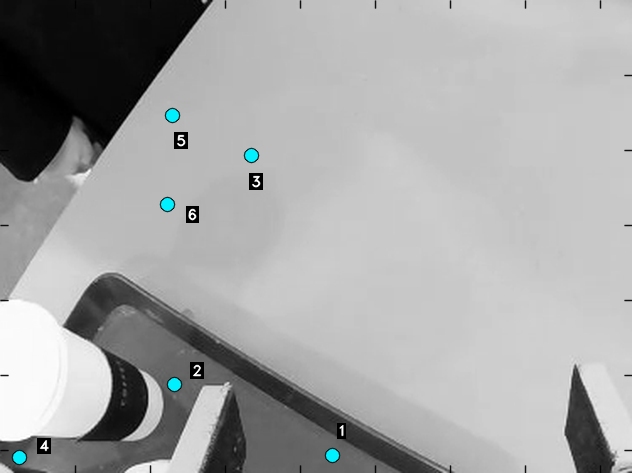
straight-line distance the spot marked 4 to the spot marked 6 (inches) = 11.0
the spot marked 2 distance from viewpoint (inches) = 19.3
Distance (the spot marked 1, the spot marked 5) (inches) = 14.1
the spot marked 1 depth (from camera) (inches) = 17.3
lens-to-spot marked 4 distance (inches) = 19.5
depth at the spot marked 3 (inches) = 21.7
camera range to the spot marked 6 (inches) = 21.9
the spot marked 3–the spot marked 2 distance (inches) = 8.5
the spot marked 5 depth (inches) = 23.3
